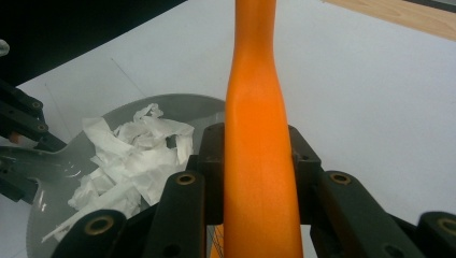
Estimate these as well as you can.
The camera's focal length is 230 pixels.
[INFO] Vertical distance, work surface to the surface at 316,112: 0 centimeters
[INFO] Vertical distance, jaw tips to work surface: 9 centimeters
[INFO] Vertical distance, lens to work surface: 19 centimeters
